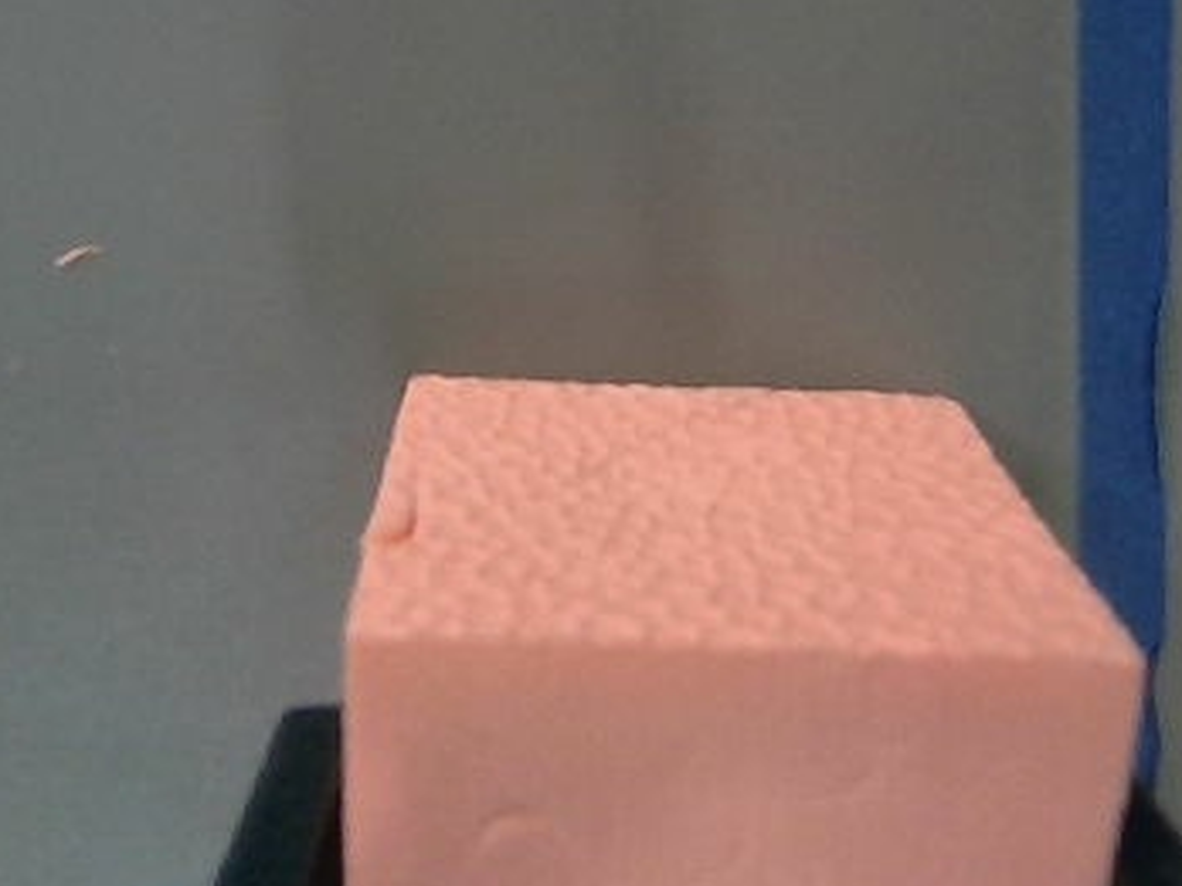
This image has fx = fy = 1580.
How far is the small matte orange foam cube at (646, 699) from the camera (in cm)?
11.4
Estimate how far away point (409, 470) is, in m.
0.143
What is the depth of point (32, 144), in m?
0.164
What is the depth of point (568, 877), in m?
0.115
